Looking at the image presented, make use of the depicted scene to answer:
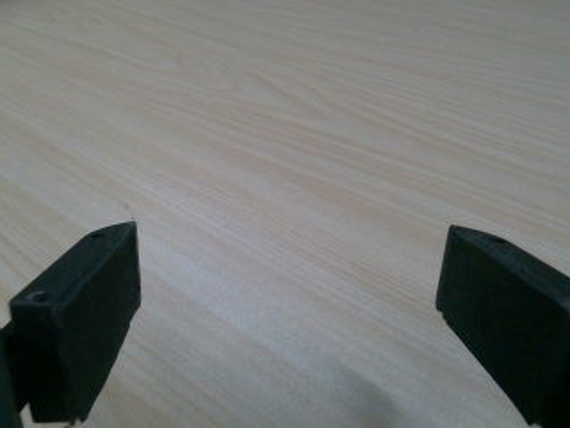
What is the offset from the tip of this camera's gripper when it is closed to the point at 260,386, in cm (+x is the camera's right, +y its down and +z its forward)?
(-0.6, 4.7, 0.6)

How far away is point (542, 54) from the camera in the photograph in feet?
0.982

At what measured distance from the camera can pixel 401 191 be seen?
0.184 meters

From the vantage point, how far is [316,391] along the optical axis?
120 mm

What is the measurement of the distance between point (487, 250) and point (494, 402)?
0.067 meters

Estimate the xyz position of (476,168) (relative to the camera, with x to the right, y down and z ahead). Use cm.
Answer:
(9.4, -2.3, 20.0)

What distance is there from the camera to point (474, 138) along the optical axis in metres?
0.218

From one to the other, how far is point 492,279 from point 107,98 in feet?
0.716

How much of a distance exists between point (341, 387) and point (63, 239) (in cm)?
11.9

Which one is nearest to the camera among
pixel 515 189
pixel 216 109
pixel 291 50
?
pixel 515 189

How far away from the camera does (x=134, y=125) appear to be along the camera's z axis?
205 millimetres

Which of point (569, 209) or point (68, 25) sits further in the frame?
point (68, 25)

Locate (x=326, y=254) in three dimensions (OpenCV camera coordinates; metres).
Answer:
(0.016, 0.016, 0.156)

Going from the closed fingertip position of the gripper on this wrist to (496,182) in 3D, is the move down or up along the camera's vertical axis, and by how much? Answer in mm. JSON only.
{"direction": "up", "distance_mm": 21}

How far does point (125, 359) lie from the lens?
120mm

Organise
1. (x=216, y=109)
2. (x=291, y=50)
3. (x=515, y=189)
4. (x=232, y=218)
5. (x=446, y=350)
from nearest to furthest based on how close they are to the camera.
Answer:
(x=446, y=350) < (x=232, y=218) < (x=515, y=189) < (x=216, y=109) < (x=291, y=50)

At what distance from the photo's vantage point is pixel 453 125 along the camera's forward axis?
226mm

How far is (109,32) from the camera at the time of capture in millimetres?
282

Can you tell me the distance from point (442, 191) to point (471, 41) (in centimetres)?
18.3

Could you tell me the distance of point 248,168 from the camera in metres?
0.188

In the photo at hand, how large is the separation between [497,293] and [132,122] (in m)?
0.191

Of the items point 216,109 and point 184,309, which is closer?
point 184,309

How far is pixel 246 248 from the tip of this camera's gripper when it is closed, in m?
0.045

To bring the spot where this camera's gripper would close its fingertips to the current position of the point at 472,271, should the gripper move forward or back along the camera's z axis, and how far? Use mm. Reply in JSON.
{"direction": "back", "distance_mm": 25}

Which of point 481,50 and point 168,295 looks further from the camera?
point 481,50

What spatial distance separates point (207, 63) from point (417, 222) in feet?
0.570

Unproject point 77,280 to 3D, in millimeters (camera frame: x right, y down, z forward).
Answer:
(-36, 12, 65)
